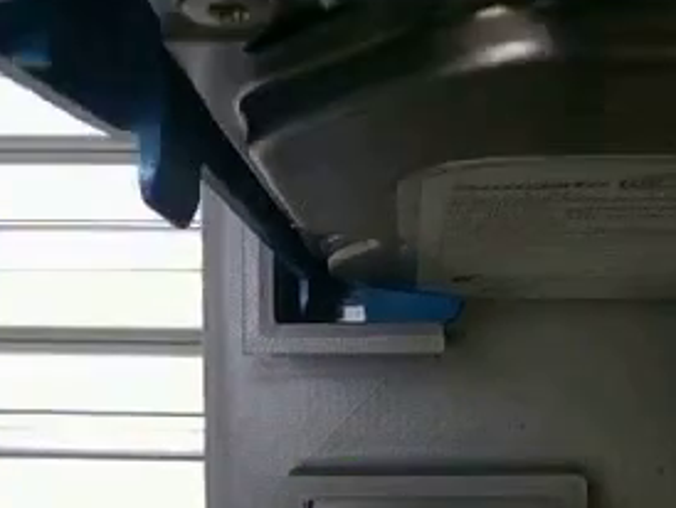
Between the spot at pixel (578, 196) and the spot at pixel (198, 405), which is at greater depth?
the spot at pixel (198, 405)
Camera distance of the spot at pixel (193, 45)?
around 5.9 cm
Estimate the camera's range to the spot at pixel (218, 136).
around 8.0 cm
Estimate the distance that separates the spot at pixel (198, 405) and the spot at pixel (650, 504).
around 9.5 cm
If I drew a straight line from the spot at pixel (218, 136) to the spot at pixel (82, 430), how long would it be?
around 14.2 cm
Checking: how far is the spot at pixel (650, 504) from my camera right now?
around 18.7 cm
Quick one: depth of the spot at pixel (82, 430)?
around 20.6 cm
